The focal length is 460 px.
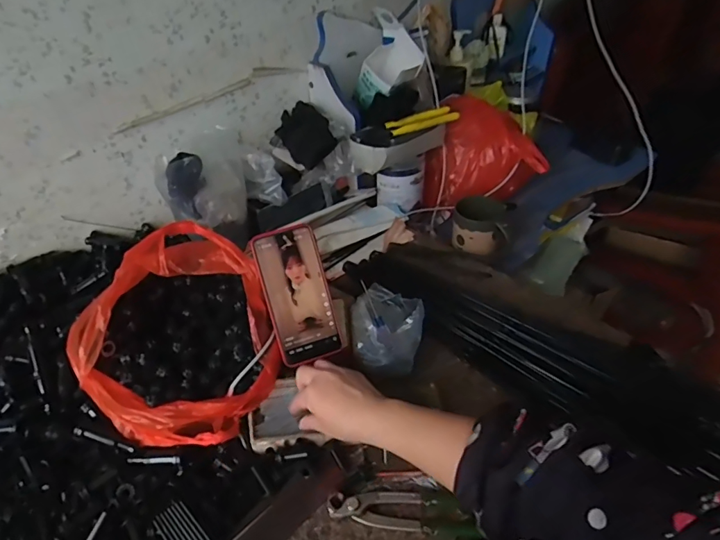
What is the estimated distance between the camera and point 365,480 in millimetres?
502

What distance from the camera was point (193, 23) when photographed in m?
0.70

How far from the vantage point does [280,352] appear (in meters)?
0.55

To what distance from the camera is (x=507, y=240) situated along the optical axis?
819mm

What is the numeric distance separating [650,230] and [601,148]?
40.0 cm

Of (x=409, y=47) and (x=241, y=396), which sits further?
(x=409, y=47)

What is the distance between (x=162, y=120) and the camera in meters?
0.73

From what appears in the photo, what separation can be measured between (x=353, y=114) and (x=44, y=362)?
2.110 feet

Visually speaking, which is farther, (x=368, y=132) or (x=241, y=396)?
(x=368, y=132)

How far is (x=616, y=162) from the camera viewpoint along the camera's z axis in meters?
1.14

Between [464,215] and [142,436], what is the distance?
0.62 meters

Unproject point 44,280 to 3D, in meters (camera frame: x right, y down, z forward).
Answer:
(-0.470, 0.016, 0.647)

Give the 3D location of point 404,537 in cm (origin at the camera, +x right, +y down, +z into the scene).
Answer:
(4.2, 26.4, 46.4)

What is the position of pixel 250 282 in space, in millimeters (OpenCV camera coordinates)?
(-140, 15, 575)

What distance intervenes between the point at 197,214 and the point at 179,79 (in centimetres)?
22.6

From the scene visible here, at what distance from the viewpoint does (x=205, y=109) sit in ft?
2.55

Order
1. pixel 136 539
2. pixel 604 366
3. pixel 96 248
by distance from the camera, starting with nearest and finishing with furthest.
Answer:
pixel 136 539, pixel 604 366, pixel 96 248

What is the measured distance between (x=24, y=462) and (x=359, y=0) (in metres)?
0.92

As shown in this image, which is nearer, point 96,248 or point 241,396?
point 241,396

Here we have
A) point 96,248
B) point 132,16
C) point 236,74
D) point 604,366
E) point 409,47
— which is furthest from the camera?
point 409,47

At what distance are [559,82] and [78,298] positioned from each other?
1185mm

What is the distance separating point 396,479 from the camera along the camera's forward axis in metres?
0.51

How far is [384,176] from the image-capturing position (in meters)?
0.90
